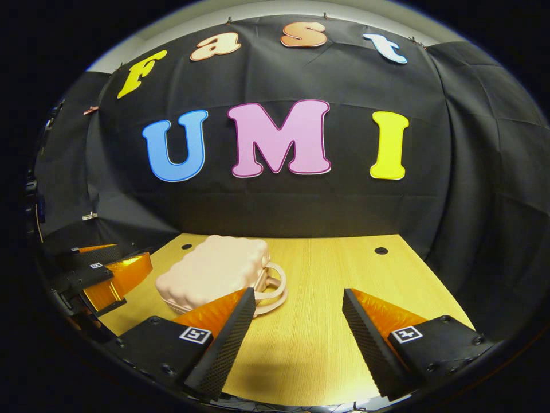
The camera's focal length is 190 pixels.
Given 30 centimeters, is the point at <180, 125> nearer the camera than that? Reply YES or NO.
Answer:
NO
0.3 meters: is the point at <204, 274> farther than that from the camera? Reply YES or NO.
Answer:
YES
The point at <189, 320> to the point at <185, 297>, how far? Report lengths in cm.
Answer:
27.1 centimeters
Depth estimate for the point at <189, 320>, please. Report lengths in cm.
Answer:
8.6 centimeters
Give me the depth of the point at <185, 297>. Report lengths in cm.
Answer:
29.4 centimeters
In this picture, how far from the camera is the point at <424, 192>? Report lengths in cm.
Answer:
62.7 centimeters
